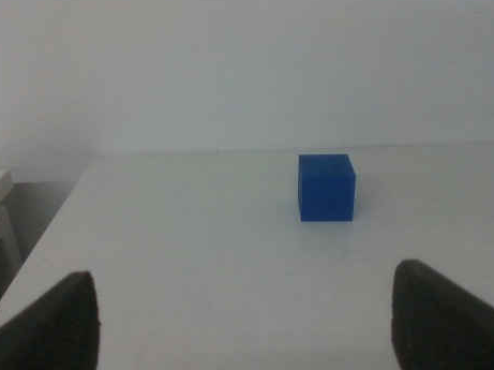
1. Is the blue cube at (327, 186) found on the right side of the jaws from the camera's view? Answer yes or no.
Yes.
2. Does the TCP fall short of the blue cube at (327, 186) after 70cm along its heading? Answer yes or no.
No.
